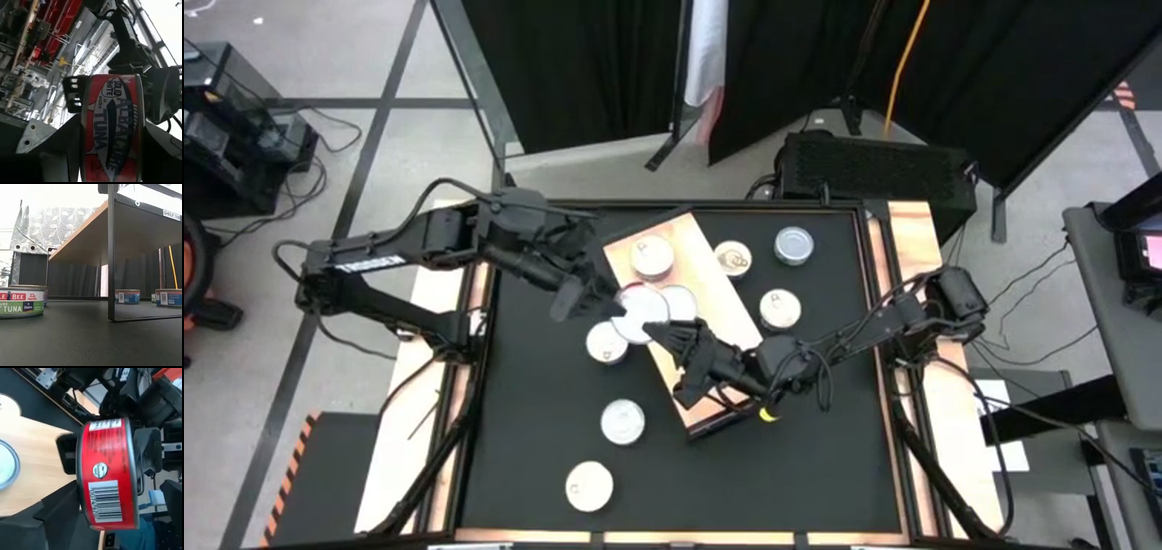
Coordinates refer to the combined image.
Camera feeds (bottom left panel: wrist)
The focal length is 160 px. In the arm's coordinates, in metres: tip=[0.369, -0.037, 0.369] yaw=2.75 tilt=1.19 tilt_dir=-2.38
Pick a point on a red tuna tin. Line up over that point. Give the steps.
Red tuna tin: at (108, 469)
Where the gripper would land: (5, 541)
Gap right in the image ≈ -0.023 m, after correcting for the viewing angle (in raw pixels, the point is right of the landing spot)
Gap up in the image ≈ -0.001 m
Image right, in the arm's axes = (cos(yaw), sin(yaw)) = (cos(2.75), sin(2.75)) = (-0.924, 0.382)
Image up, in the arm's axes = (-sin(yaw), cos(yaw)) = (-0.382, -0.924)
Move = gap right × image right + gap up × image up = -0.023 × (-0.924, 0.382) + (-0.001) × (-0.382, -0.924) = (0.022, -0.008) m
Goal = tip + move = (0.369, -0.037) + (0.022, -0.008) = (0.391, -0.045) m
Length of the move = √(0.022² + (-0.008)²) = 0.023 m
Lined up before the move (within 0.02 m)? 0.023 ≥ 0.02, so no
